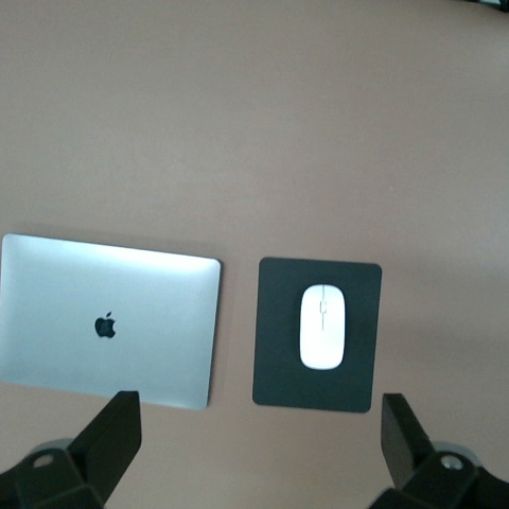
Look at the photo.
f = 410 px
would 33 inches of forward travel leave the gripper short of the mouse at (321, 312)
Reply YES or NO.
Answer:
NO.
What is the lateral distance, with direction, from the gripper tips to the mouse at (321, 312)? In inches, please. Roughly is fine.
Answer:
2 right
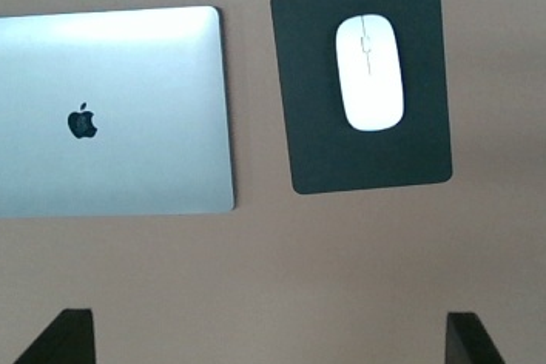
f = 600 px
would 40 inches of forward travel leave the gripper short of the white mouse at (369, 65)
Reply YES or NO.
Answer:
NO.
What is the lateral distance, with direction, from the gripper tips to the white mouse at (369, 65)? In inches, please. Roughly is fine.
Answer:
3 right
